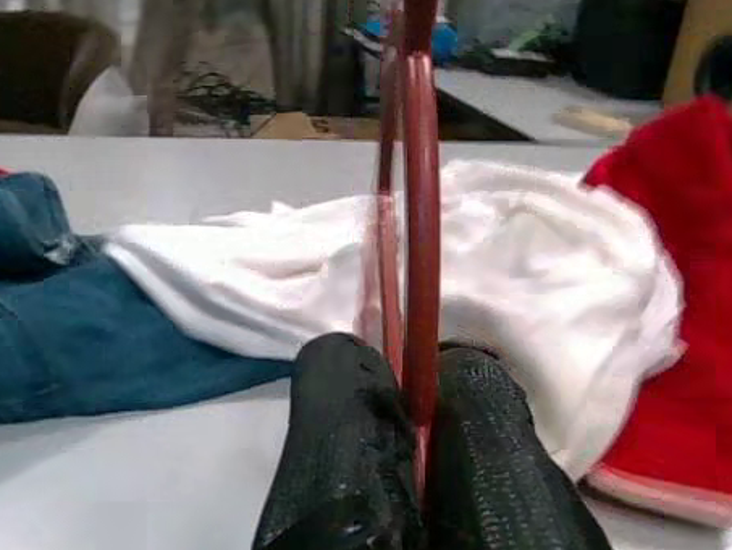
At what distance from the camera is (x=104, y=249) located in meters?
0.35

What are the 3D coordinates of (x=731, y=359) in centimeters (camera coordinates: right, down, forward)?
(15.9, 3.7, 28.8)

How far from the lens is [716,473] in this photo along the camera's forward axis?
9.95 inches

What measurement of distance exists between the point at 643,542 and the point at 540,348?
9.3 cm

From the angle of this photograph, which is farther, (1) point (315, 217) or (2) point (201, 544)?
(1) point (315, 217)

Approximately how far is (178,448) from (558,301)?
0.552 feet

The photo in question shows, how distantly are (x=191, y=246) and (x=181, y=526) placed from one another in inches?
6.20

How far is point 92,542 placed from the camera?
0.23 meters

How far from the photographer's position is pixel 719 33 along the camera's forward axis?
1.01 m

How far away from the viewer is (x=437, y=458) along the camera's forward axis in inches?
2.75

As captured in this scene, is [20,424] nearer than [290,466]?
No

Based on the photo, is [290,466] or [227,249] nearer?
[290,466]

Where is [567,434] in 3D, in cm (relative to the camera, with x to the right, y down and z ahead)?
(6.5, 5.2, 21.3)

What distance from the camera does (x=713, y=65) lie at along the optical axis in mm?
1022

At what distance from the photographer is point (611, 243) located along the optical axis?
0.923 feet

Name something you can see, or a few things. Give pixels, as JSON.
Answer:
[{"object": "thin red hanger", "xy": [422, 254]}]

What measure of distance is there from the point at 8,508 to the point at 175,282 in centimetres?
12.4

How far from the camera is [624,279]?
0.847 feet
